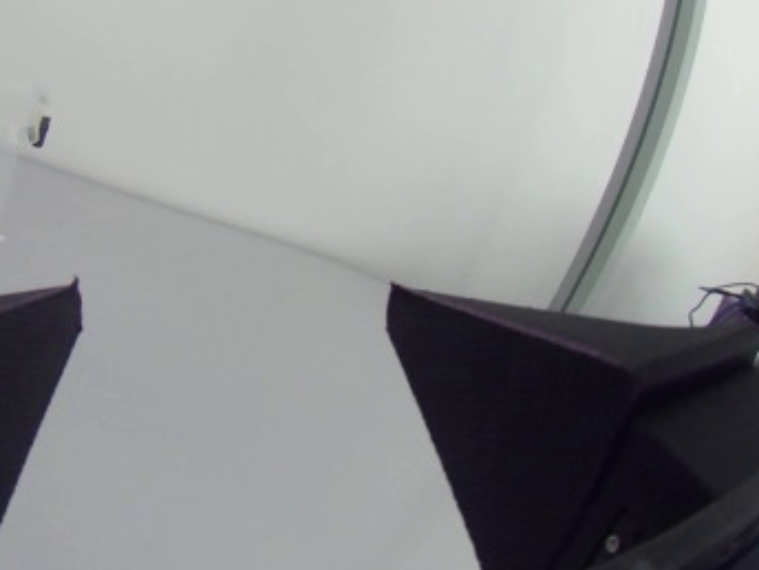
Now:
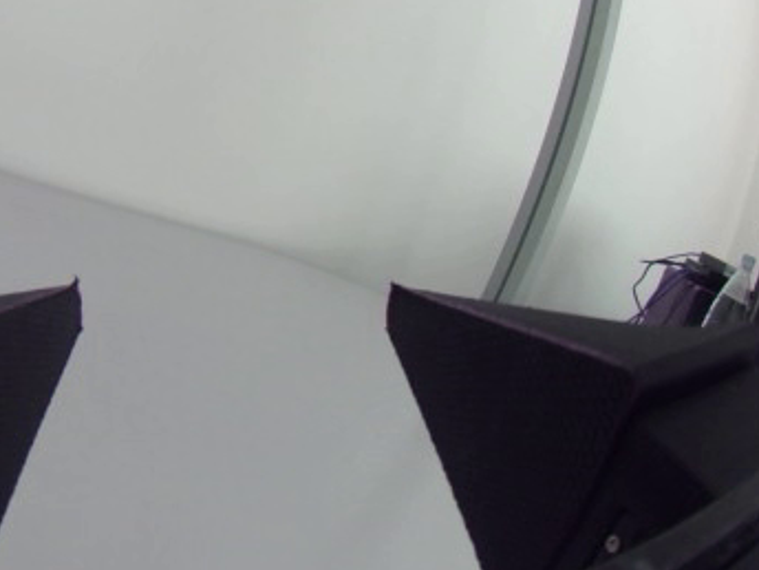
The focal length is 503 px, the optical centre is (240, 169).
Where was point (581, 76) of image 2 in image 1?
[656, 106]
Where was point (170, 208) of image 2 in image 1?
[241, 216]
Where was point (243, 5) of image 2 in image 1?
[320, 16]
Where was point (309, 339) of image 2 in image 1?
[368, 363]
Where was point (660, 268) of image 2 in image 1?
[718, 298]
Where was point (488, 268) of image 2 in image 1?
[553, 288]
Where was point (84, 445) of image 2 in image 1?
[143, 471]
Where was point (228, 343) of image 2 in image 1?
[288, 366]
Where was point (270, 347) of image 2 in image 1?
[328, 372]
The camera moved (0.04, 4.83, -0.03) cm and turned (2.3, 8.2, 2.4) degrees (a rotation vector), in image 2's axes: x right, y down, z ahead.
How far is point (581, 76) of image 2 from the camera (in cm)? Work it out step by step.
Match in image 1: (656, 106)
Lens distortion: too large to triangulate
Estimated depth ~ 60.2 cm
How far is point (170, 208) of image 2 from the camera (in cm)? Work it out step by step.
Match in image 1: (241, 216)
Lens distortion: small
Without the rotation = (241, 216) rotated by (-2.3, -8.2, -2.4) degrees = (171, 238)
Disparity in y = 238 - 208 = 30 px
Pixels from centre = 238 - 169 = 69 px
Depth = (focal length * move down - pixels from centre * move ahead) / disparity = (503 * 4.83 - 69 * (-0.03)) / 30 = (2429.49 - (-2.07)) / 30 = 2431.56 / 30 = 81.1 cm
